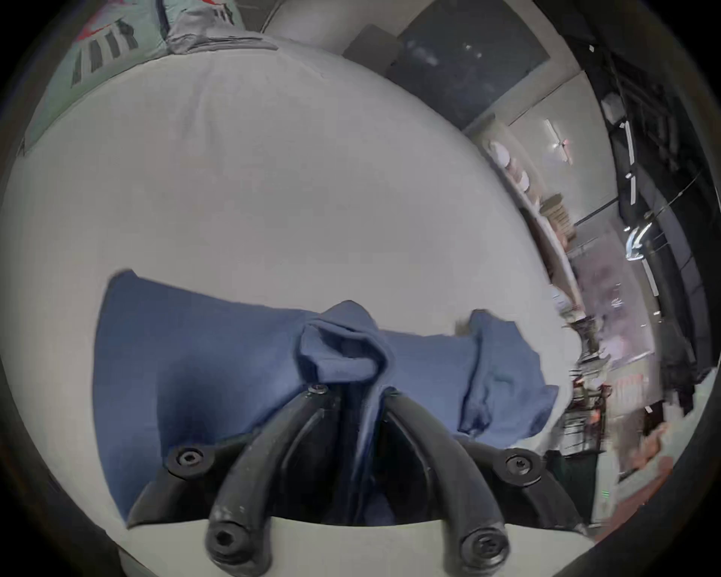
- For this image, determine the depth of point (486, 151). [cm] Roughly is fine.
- about 199 centimetres
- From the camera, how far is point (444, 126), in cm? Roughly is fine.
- about 68 centimetres
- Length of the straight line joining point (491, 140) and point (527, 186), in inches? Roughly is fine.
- about 35 inches
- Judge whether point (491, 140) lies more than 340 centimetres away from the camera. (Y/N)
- N
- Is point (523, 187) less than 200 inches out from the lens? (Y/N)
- Y
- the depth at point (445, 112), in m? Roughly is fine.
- about 1.99 metres
